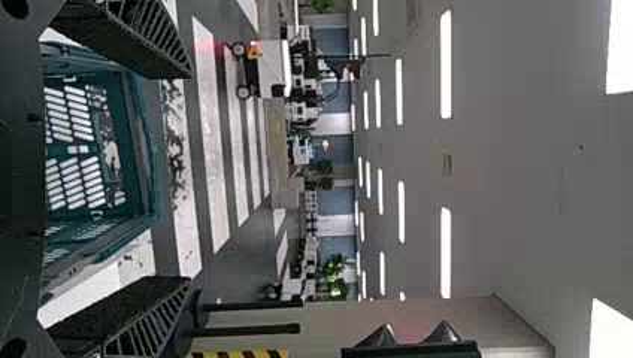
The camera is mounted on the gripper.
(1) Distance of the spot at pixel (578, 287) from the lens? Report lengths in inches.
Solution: roughly 80.2 in
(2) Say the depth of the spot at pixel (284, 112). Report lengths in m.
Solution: roughly 8.244 m
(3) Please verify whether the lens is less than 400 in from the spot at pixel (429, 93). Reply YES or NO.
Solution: YES
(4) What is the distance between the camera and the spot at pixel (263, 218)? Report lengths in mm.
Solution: roughly 5773 mm
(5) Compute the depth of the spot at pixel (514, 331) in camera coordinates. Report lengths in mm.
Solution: roughly 2482 mm
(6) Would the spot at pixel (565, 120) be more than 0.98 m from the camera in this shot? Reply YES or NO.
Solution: YES
